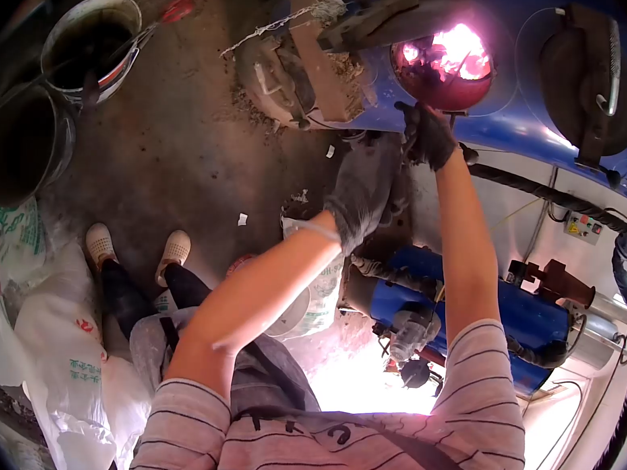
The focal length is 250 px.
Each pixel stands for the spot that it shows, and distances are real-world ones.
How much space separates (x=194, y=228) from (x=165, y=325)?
59.5 cm

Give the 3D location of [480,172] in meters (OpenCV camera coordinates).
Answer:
(0.951, -0.364, 1.149)

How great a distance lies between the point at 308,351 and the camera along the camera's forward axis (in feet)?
6.414

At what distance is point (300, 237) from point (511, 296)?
2169mm

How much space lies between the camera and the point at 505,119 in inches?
17.01

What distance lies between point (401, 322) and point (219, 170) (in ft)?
4.118

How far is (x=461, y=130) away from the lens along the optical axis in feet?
1.929

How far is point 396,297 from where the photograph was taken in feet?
5.455

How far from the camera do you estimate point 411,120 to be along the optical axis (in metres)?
0.320

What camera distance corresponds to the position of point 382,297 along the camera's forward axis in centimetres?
179.4

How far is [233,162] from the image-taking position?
1.038 metres

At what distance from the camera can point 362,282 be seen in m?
1.848

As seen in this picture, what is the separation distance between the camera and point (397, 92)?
0.555 metres

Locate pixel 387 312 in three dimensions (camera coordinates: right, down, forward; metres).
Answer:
(0.591, 0.620, 1.859)

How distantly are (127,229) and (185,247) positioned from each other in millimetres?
282

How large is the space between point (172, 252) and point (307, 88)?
795 mm

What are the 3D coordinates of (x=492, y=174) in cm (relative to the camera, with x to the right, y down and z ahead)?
(99.4, -34.3, 108.9)
